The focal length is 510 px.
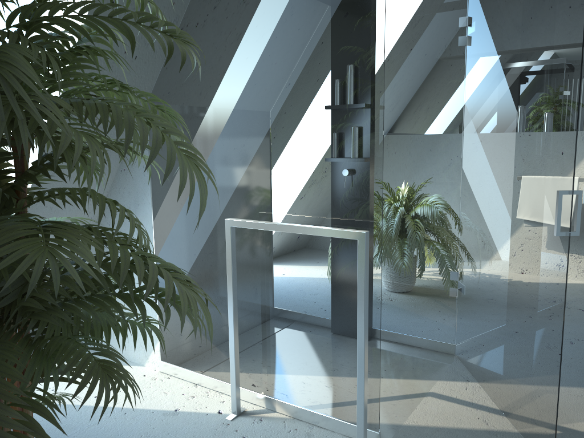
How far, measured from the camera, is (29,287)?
0.69m

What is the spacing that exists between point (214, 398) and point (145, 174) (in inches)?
44.1

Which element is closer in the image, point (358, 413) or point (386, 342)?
point (358, 413)

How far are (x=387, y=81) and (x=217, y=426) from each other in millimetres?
1950

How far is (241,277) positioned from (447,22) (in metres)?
1.65

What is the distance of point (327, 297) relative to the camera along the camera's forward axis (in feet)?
6.54

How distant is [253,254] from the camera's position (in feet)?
7.13

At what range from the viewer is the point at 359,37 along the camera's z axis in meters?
1.78

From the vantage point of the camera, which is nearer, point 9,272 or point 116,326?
point 9,272

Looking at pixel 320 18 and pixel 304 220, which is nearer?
pixel 320 18

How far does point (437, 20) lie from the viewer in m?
2.59

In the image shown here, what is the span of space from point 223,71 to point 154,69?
0.39m

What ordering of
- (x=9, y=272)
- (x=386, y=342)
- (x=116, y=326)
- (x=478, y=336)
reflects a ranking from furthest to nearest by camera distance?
1. (x=386, y=342)
2. (x=478, y=336)
3. (x=116, y=326)
4. (x=9, y=272)

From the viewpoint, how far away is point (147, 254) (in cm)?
98

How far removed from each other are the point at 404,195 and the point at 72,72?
6.76ft

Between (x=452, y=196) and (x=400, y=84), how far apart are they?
671mm

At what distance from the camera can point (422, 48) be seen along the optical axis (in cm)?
265

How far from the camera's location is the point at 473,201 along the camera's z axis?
2.48 m

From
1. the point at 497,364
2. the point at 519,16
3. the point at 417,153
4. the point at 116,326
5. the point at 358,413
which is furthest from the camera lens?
the point at 417,153

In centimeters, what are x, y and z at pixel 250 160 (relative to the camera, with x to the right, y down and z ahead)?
(-17, -24, 212)

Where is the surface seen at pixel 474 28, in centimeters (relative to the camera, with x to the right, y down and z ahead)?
(88, -91, 242)

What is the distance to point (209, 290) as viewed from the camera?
235 centimetres

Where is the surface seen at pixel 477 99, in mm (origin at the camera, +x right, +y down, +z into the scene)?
(882, -567, 2402)
